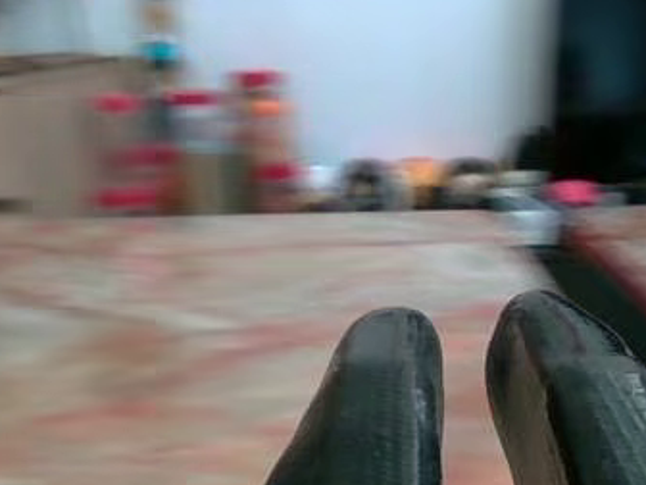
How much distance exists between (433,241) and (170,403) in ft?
1.394

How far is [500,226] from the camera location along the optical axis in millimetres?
884

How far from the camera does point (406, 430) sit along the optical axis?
0.216ft

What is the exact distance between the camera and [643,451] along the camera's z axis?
6.0 cm

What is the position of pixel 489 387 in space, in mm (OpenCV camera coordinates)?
(23, 20, 104)

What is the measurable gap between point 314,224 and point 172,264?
0.186m

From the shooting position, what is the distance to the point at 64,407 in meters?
0.485

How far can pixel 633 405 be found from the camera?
6.6 cm

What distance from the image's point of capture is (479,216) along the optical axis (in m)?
0.928

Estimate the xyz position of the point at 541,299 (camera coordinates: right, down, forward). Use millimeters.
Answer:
(28, 7, 97)

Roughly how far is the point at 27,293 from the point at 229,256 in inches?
7.60

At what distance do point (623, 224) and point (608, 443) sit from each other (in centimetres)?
87.4

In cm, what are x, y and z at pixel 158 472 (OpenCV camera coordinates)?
(-8.4, 11.8, 40.7)

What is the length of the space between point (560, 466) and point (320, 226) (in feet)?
2.787

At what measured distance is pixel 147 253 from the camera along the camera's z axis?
84.6 centimetres

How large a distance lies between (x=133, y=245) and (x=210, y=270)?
0.131m

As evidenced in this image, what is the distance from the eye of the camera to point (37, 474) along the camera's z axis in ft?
1.358

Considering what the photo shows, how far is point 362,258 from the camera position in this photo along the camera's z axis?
2.598 feet
